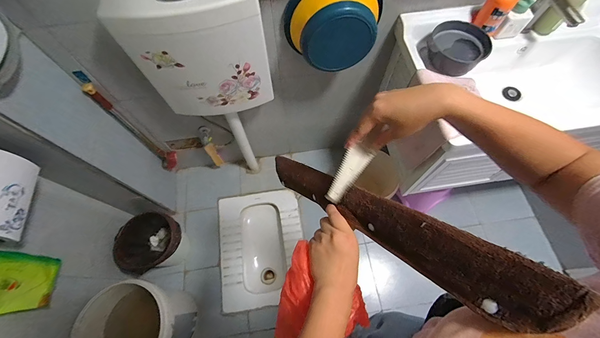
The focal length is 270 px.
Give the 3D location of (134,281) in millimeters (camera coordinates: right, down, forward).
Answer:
(-598, 406, 962)

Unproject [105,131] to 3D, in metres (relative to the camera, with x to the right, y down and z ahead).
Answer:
(-0.740, -0.142, 1.007)

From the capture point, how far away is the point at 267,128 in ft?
4.37

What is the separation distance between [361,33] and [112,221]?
1265 millimetres

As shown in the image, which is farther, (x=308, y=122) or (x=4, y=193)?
(x=308, y=122)

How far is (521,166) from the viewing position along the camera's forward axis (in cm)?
34.2

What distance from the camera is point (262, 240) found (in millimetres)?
1430

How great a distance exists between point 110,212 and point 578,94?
1831 mm

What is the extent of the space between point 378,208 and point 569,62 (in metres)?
0.98

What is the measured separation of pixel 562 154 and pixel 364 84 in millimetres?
881

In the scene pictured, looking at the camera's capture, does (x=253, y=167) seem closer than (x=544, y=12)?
No

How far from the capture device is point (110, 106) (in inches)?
39.03

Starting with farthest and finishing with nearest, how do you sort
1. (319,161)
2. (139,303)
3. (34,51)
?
1. (319,161)
2. (139,303)
3. (34,51)

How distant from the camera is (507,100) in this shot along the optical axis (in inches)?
37.15

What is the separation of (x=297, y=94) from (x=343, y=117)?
0.984 ft

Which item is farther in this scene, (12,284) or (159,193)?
(159,193)

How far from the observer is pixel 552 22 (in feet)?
2.64

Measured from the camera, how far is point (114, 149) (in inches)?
42.52

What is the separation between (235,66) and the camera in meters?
0.79

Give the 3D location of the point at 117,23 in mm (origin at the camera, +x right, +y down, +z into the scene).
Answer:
(-428, -341, 622)

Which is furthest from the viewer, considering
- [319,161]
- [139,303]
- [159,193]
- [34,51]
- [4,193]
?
[319,161]

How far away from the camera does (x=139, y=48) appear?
0.69m

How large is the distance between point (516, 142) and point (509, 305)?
20.2 centimetres
